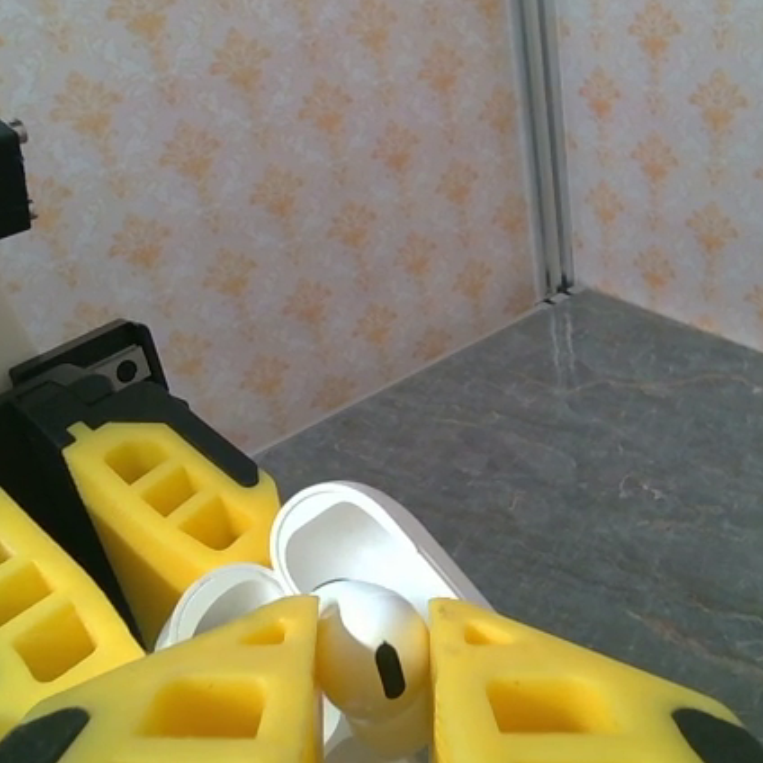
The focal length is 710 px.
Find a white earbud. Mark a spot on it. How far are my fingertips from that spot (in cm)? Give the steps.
Where the fingertips would meet: at (380, 633), depth ≈ 9.3 cm
White earbud: at (373, 661), depth ≈ 8.3 cm
Ahead = object depth - fingertip depth = 8.3 - 9.3 = -1.0 cm
Right of the fingertips ≈ -0.1 cm
Down from the fingertips ≈ -0.1 cm
Straight-line distance = √(ahead² + right² + down²) = √((-1.0)² + (-0.1)² + (-0.1)²) = 1.0 cm
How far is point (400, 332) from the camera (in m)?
0.846
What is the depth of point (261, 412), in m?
0.789
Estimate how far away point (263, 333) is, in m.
0.756
